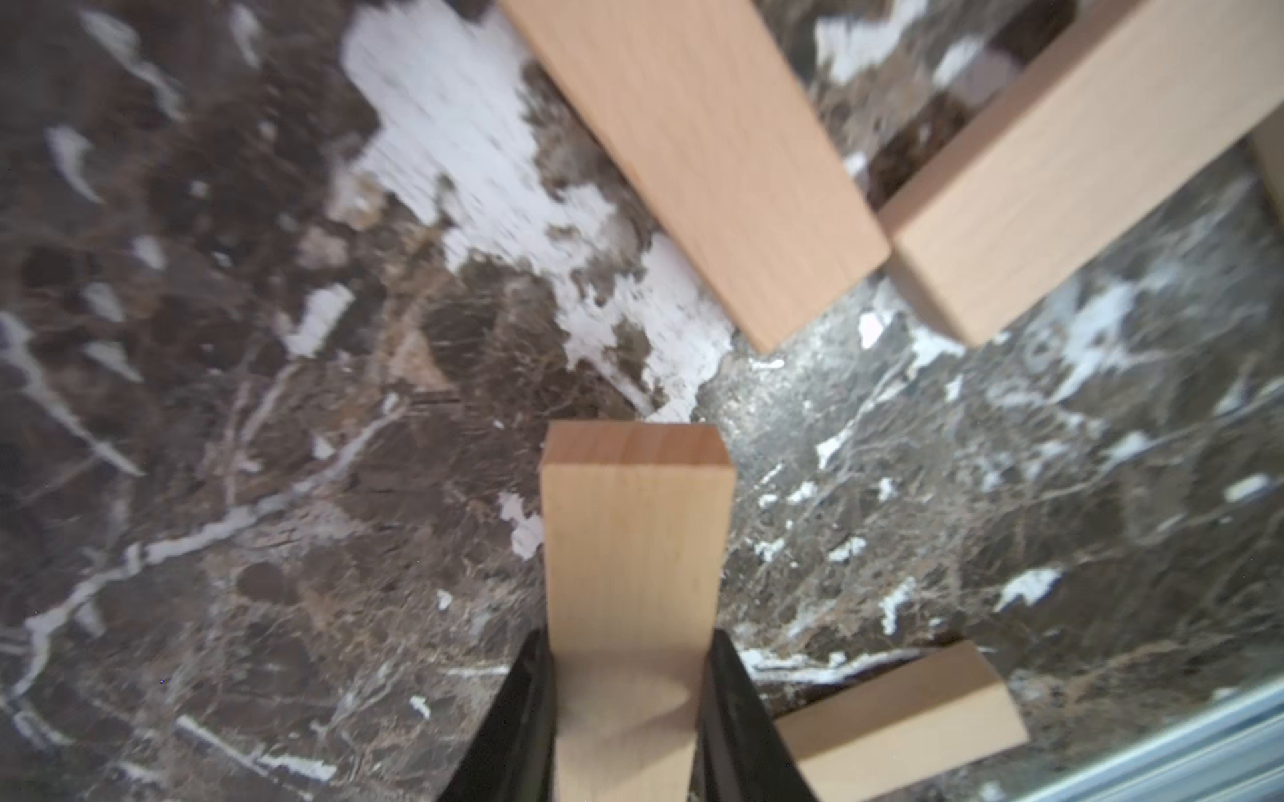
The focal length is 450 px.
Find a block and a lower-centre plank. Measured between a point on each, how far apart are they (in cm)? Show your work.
Block: pixel (675, 76), depth ~ 7.1 cm
Lower-centre plank: pixel (635, 482), depth ~ 6.9 cm
Gap in the image plane ~ 6.0 cm
Depth gap = 7.1 - 6.9 = 0.2 cm
Straight-line distance = sqrt(gap in the image plane**2 + depth gap**2) = sqrt(6.0**2 + 0.2**2) = 6.0 cm
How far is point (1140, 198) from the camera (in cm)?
7.6
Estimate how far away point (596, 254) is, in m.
0.09
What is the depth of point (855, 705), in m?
0.14
